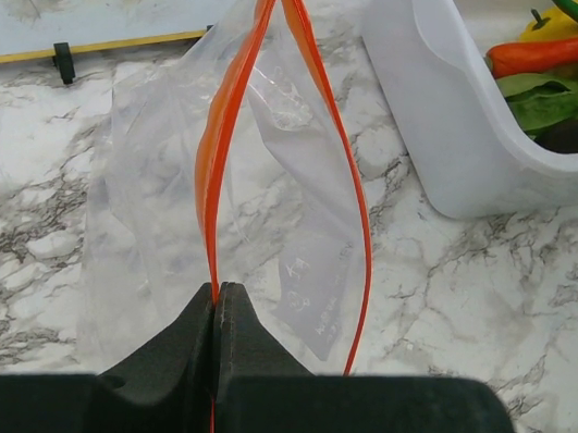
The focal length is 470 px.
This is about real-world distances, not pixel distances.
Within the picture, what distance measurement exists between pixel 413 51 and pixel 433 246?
0.182 m

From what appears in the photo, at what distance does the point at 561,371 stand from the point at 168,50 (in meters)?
0.487

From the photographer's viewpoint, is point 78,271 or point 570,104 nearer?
point 78,271

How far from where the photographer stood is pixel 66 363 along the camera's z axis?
33.3cm

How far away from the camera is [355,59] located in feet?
1.801

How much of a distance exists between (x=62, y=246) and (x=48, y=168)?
3.00 inches

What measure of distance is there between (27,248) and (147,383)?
13.64 inches

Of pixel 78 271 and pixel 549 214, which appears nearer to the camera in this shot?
pixel 78 271

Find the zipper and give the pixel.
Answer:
[209, 174]

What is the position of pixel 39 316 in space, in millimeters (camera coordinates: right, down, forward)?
(-192, 77, 342)

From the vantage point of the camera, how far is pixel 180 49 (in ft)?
1.603

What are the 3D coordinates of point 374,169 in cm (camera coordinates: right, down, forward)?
(8.5, -4.7, 48.8)

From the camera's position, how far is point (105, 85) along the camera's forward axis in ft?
1.465

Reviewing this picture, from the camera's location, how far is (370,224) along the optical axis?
45.9 cm

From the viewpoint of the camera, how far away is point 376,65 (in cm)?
53.4

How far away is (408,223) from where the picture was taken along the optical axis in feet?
1.543

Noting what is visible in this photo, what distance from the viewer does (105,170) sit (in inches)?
16.12

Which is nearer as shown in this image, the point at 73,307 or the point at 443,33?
the point at 73,307
